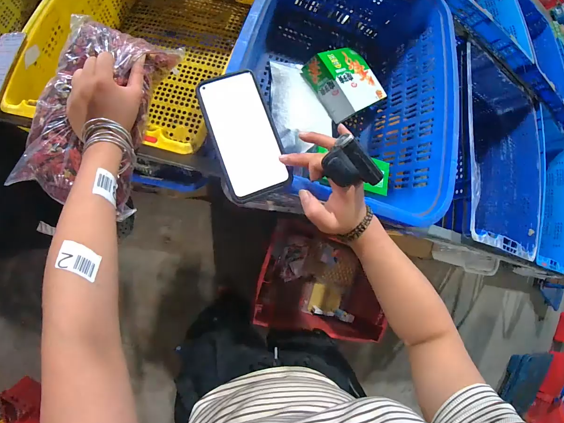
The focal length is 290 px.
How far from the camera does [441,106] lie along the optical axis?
502 millimetres

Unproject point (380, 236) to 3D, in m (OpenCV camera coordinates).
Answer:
(0.125, 0.032, 0.353)

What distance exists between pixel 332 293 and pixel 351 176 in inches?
47.64

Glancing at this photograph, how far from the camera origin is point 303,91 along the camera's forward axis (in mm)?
628

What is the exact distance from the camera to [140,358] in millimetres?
1105

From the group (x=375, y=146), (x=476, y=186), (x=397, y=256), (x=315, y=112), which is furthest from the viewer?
(x=476, y=186)

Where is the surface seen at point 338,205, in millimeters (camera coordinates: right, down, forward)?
(63, -6, 318)

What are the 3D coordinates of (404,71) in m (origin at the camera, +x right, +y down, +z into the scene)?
(0.305, -0.347, 0.614)

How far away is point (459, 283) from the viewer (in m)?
1.655

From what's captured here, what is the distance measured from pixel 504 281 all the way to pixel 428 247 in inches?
37.41

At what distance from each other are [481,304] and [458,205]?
5.832 feet

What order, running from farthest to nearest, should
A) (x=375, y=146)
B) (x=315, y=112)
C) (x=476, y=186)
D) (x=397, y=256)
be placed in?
(x=476, y=186) > (x=375, y=146) > (x=315, y=112) > (x=397, y=256)

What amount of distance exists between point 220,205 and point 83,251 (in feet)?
3.312

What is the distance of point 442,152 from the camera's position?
47.9cm

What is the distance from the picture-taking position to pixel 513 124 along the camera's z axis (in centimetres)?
78.0

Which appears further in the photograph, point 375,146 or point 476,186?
point 476,186

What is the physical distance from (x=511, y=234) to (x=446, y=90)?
564mm

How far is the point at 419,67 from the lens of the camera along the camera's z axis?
567 mm

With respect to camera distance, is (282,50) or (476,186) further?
(476,186)

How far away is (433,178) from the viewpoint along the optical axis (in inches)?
19.47

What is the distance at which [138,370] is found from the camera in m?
1.097

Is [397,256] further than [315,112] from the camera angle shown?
No

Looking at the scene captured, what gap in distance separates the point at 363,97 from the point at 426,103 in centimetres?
15.0
